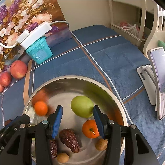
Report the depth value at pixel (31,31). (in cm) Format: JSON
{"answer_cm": 17.5}
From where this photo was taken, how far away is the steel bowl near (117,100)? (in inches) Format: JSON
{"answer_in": 4.8}
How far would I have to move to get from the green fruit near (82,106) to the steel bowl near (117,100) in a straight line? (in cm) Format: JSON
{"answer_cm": 6.1}
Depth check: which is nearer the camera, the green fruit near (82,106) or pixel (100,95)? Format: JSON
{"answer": "green fruit near (82,106)"}
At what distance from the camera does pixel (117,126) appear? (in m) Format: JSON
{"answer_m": 0.065}
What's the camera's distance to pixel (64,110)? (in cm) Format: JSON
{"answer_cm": 16.4}
